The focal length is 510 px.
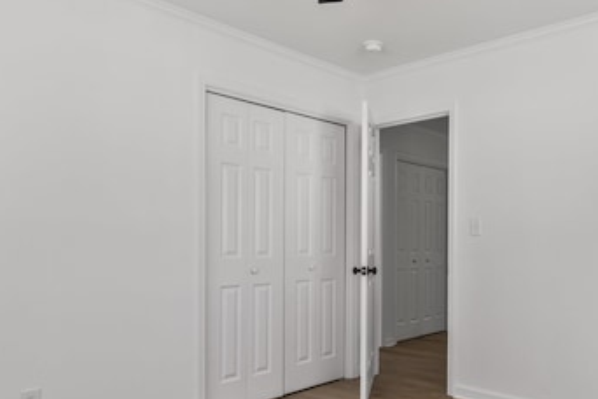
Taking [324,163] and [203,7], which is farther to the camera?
[324,163]

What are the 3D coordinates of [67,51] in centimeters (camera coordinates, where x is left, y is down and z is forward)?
(114, -74, 298)

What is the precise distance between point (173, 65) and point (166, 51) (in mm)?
83

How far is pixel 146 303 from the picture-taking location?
312 centimetres

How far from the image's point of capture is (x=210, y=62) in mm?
3498

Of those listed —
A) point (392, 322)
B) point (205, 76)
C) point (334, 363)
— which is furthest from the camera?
point (392, 322)

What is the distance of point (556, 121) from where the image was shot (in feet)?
10.2

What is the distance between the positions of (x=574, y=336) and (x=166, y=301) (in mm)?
2488

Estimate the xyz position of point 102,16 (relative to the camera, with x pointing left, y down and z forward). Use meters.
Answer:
(1.01, -0.96, 3.11)

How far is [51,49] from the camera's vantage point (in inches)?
116

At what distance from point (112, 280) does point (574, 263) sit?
8.84ft

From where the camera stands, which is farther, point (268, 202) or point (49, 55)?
point (268, 202)

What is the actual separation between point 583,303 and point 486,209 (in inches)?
35.8

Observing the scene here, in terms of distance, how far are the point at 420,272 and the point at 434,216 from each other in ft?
2.47

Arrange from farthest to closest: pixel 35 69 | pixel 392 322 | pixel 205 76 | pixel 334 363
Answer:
pixel 392 322 > pixel 334 363 > pixel 205 76 > pixel 35 69

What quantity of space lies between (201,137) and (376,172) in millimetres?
1475

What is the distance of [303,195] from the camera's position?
398 cm

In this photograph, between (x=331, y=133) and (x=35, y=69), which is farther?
(x=331, y=133)

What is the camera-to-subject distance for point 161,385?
3.14 metres

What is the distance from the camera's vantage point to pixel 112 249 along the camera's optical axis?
3.03 meters

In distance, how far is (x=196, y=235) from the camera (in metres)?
3.32

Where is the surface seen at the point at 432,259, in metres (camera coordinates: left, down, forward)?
(-1.65, 0.74, 6.09)

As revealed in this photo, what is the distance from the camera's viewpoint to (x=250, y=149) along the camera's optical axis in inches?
145
